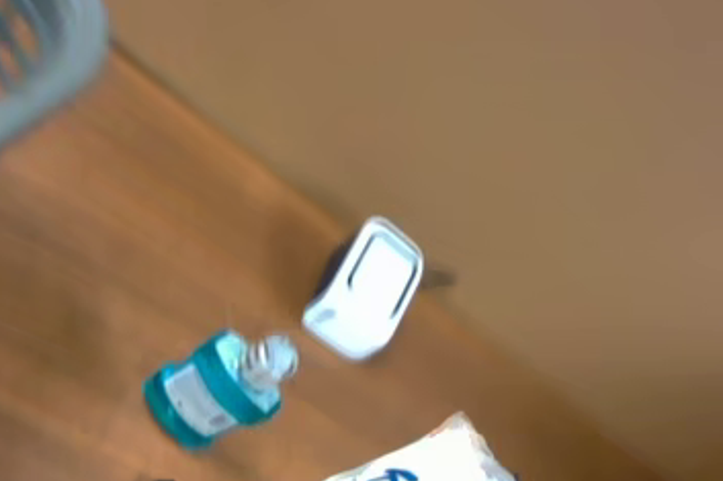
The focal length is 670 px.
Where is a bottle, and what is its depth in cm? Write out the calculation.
Location: (211, 394)
Opposite edges: (203, 347), (252, 425)
Span in the image = sqrt((252 - 203)^2 + (425 - 347)^2) = 92 px
Physical span: about 7.1 cm
Distance from the camera = focal length * physical span / span in the image = 670 * 7.1 / 92 = 51.7 cm
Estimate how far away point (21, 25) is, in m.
0.356
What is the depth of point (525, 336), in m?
0.899
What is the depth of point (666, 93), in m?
0.596
